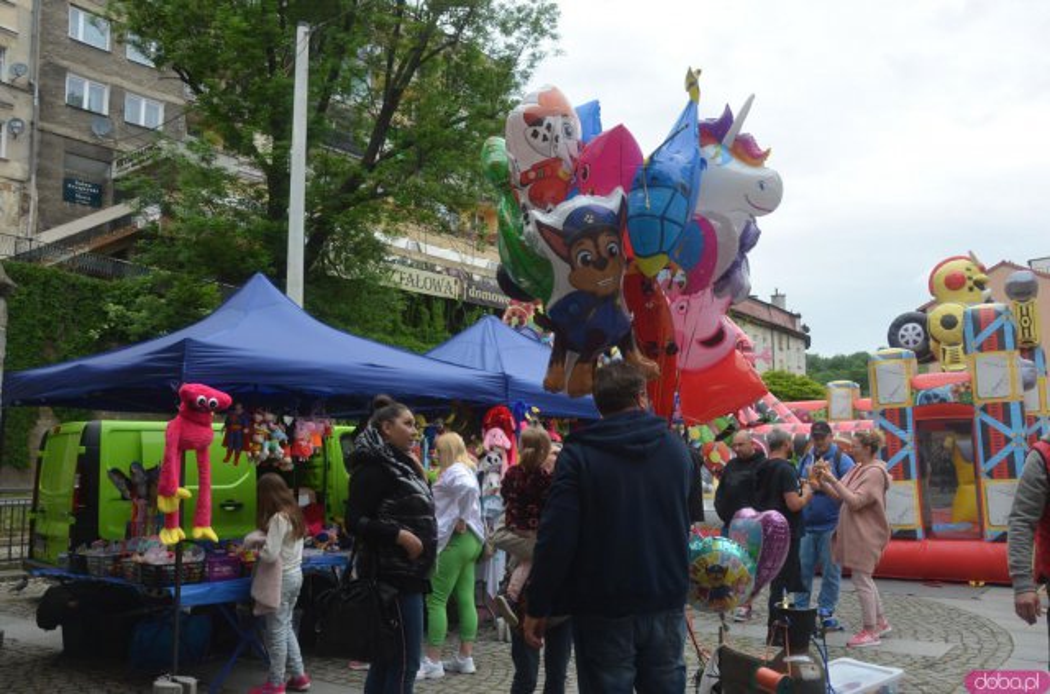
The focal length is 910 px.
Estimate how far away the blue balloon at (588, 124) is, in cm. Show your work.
Opposite edges: (584, 102), (592, 140)
Physical size ≈ 25.4 cm
Size in pixels = √((592 - 584)² + (140 - 102)²) = 39 px
Distance from the camera = focal length × physical size / size in pixels = 910 × 25.4 / 39 = 592.7 cm
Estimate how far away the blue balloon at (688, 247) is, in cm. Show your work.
Opposite edges: (698, 220), (674, 263)
Physical size ≈ 29.6 cm
Size in pixels = √((698 - 674)² + (263 - 220)²) = 49 px
Distance from the camera = focal length × physical size / size in pixels = 910 × 29.6 / 49 = 549.7 cm
